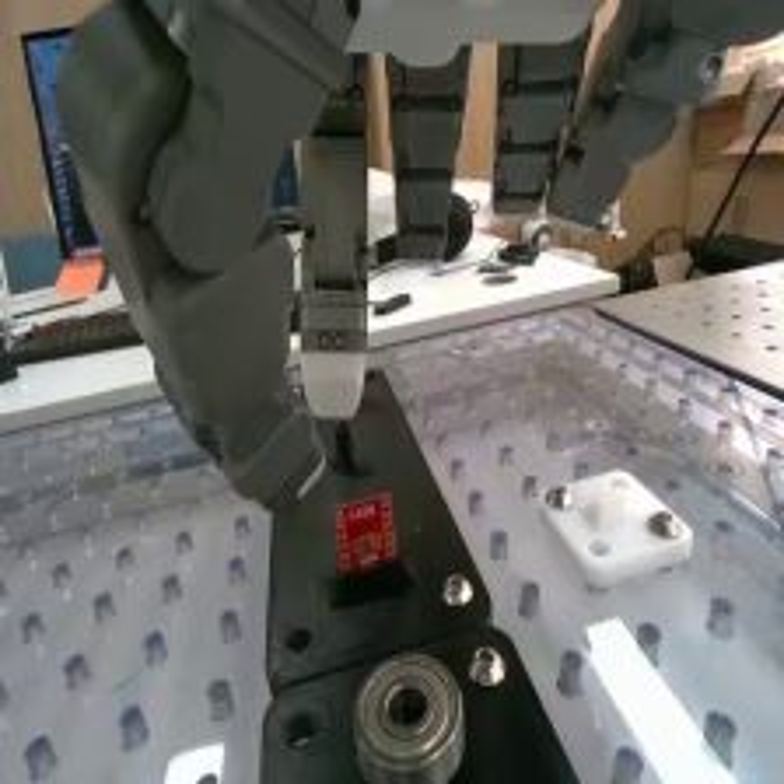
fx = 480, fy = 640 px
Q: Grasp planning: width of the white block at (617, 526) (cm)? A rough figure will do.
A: roughly 4cm
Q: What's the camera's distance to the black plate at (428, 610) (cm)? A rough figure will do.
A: Approximately 15cm.
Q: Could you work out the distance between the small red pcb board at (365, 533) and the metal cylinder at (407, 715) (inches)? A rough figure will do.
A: 2in
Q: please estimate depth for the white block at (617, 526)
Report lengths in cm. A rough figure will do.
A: Somewhere near 17cm.
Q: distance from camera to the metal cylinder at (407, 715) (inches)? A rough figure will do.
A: 4in from the camera.
